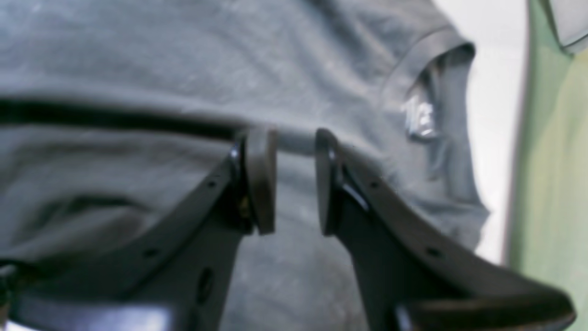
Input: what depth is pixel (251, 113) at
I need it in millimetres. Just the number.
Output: 191
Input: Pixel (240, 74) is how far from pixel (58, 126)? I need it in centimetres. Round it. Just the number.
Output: 13
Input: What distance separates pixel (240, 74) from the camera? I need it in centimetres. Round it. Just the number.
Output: 20
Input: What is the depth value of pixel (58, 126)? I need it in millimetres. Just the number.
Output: 163
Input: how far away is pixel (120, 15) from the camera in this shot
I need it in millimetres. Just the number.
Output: 186
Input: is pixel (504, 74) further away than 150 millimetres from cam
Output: yes
